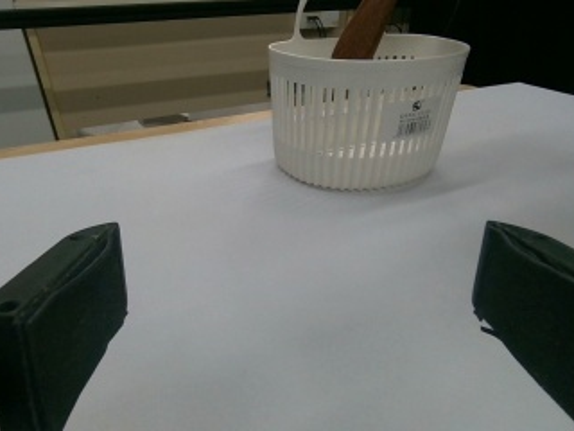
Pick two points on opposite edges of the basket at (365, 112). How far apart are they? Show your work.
Physical span ≈ 14.1 cm
Edges: (269, 95), (454, 95)
Apparent span = 454 − 269 = 185 px
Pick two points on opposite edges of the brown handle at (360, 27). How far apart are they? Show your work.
Physical span ≈ 2.9 cm
Edges: (349, 22), (381, 38)
Apparent span = √((381 − 349)² + (38 − 22)²) = 36 px
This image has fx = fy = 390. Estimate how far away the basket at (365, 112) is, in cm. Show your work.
Depth = focal length × physical span ÷ apparent span = 390 × 14.1 ÷ 185 = 29.7 cm
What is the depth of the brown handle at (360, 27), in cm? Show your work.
Depth = focal length × physical span ÷ apparent span = 390 × 2.9 ÷ 36 = 31.4 cm
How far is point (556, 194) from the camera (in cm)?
30.4
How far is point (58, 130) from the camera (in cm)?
133.3
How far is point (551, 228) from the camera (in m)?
0.26
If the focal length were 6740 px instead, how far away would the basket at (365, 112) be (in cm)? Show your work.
Depth = focal length × physical span ÷ apparent span = 6740 × 14.1 ÷ 185 = 513.7 cm
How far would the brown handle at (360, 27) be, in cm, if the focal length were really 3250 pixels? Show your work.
Depth = focal length × physical span ÷ apparent span = 3250 × 2.9 ÷ 36 = 261.8 cm
